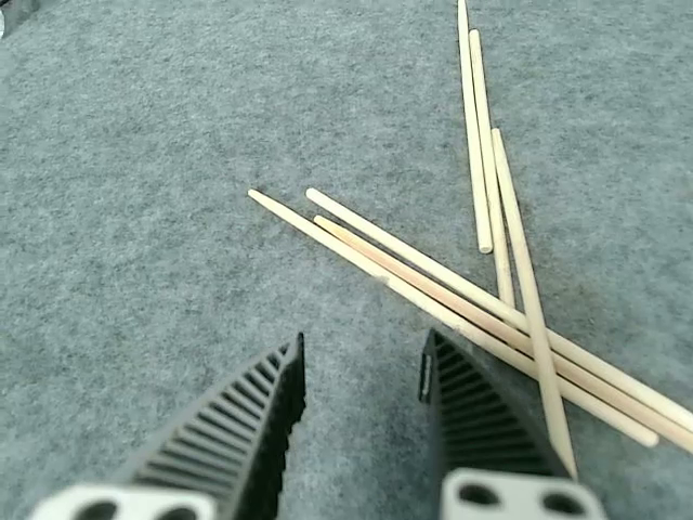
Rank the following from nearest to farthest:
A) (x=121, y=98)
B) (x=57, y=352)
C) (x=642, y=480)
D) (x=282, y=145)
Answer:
(x=642, y=480) < (x=57, y=352) < (x=282, y=145) < (x=121, y=98)

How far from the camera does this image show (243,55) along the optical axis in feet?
1.001

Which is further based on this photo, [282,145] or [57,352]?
[282,145]

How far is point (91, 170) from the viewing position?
269 millimetres

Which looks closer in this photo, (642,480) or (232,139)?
(642,480)

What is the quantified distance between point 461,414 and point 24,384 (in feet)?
0.640

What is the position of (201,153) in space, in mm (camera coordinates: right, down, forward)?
(-77, -58, 265)

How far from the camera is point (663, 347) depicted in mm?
182

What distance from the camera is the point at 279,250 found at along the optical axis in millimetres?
225

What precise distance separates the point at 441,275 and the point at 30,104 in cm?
27.9

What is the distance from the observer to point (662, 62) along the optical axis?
10.09 inches

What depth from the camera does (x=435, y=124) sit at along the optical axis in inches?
9.99

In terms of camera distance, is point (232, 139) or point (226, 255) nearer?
point (226, 255)

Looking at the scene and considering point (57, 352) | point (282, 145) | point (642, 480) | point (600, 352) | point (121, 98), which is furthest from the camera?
point (121, 98)

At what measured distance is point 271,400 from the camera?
0.332 feet

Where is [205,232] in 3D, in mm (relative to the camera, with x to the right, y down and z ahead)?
(-67, -14, 236)

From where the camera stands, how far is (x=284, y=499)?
0.559 ft

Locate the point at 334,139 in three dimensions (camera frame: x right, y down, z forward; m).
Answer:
(-0.006, -0.064, 0.257)

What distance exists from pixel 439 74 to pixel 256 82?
106 millimetres

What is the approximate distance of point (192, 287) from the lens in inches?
8.69

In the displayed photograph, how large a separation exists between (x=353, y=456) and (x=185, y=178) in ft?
0.538

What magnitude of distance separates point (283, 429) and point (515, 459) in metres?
0.049

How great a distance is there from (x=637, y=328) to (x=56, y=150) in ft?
1.005
